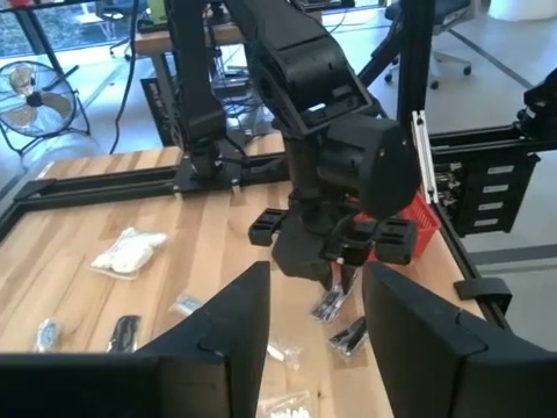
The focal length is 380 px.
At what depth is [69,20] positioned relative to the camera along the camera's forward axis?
3.826 m

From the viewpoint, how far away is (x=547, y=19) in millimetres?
4027

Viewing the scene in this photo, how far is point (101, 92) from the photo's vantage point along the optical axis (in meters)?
3.772

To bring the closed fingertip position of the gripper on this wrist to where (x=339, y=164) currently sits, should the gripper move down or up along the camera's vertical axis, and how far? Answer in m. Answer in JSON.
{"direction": "up", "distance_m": 0.056}

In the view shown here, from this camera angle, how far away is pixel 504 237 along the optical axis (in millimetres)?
1684

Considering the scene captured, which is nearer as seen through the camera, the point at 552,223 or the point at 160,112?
the point at 552,223

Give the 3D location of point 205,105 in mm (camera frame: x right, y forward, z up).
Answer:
(-113, 591, 162)

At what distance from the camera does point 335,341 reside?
0.428 metres

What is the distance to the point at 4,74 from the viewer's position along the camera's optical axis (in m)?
2.904

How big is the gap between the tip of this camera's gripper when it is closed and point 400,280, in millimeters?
27

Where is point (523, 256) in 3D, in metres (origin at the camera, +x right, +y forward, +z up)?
(1.062, 1.583, -0.203)

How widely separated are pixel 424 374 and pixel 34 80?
3.665 m

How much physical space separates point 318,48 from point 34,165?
3.110 m

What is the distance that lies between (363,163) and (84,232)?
21.79 inches

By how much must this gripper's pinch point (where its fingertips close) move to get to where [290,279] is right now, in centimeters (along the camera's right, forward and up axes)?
(0.4, 40.4, -7.6)

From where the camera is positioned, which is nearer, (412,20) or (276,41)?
(276,41)

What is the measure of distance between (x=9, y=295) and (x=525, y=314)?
1565 millimetres

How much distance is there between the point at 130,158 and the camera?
0.839 metres

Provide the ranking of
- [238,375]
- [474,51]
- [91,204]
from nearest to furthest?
[238,375]
[91,204]
[474,51]

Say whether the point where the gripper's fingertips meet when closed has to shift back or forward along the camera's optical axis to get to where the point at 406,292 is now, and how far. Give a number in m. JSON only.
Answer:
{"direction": "back", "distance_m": 0.028}

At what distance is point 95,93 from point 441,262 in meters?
3.938

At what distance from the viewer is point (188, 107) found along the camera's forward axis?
58.0 centimetres

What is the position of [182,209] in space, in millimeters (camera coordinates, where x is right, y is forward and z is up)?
(-170, 674, -1)

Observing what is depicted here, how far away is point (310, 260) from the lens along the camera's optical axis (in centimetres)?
34.0

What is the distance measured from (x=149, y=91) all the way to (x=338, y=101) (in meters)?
2.470

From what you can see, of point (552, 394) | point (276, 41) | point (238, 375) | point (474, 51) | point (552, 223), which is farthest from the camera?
point (474, 51)

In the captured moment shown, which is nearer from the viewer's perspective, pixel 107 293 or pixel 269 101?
pixel 269 101
